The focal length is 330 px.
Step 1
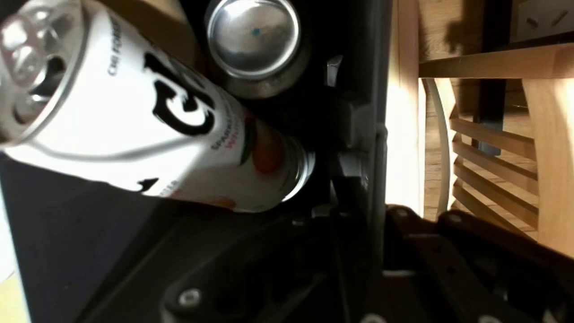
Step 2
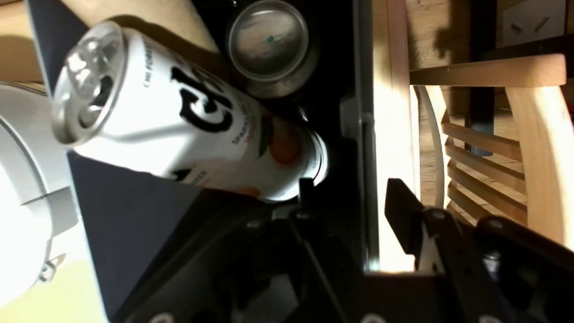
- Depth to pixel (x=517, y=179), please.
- About 444mm.
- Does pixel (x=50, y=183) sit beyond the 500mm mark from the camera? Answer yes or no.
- No
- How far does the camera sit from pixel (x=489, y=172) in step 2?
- Roughly 512mm.
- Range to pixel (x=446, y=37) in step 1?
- I'd say 1107mm.
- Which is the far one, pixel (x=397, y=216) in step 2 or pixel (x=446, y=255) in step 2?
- Looks like pixel (x=397, y=216) in step 2.
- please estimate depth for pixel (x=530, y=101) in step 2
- Estimated at 358mm.
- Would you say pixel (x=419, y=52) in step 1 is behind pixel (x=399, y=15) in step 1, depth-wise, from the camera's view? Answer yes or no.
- Yes
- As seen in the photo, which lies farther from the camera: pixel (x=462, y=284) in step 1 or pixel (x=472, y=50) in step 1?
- Pixel (x=472, y=50) in step 1 is further.
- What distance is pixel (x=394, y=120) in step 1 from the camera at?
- It's roughly 455mm from the lens.
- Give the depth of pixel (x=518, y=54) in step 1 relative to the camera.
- The camera is 365mm from pixel (x=518, y=54) in step 1.
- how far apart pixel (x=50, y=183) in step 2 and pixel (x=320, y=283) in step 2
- I get 370mm.
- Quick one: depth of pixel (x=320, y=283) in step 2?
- It's 85mm away.
